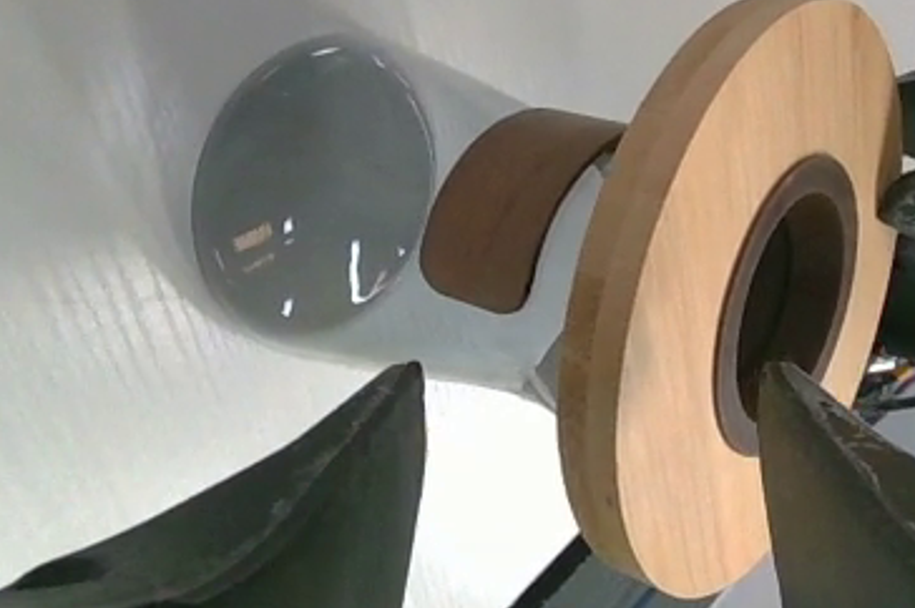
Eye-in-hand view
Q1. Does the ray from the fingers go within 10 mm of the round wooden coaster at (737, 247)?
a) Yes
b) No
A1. b)

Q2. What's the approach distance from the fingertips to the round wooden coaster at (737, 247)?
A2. 31 mm.

